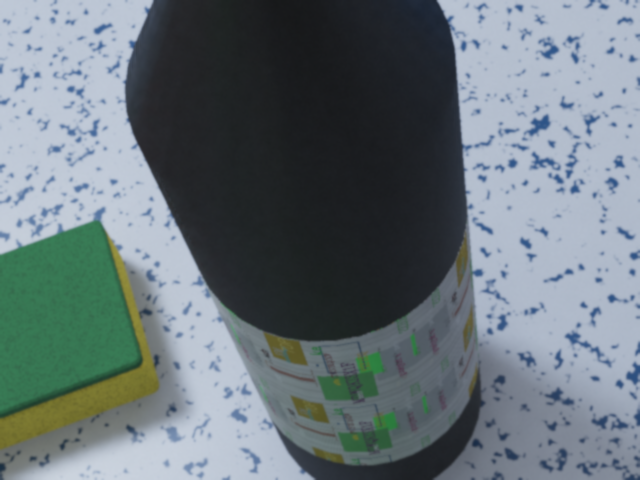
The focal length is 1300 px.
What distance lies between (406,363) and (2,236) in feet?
0.861

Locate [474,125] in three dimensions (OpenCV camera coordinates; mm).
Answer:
(71, -53, 599)

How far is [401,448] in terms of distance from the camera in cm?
47.7

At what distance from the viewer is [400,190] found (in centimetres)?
32.9

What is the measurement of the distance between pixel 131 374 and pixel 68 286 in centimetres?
4.8

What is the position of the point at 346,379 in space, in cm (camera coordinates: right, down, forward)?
(0.8, 4.4, 41.3)

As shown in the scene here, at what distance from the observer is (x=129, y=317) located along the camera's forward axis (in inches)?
21.17

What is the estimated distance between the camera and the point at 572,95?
1.965 ft

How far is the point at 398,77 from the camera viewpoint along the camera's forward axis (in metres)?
0.313

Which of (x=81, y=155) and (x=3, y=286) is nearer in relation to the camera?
(x=3, y=286)

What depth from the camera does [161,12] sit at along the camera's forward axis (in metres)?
0.310

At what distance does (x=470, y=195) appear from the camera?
581mm

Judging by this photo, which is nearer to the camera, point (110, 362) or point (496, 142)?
point (110, 362)

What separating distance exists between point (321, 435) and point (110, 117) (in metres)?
0.234

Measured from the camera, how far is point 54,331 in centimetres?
53.8

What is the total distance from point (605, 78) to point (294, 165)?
12.84 inches

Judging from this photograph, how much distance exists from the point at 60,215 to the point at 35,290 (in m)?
0.066

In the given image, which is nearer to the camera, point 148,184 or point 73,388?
point 73,388

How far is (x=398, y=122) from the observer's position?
1.037 feet

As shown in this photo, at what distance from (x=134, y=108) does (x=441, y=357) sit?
151 millimetres

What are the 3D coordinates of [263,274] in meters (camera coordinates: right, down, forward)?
(-0.015, 0.009, 0.351)
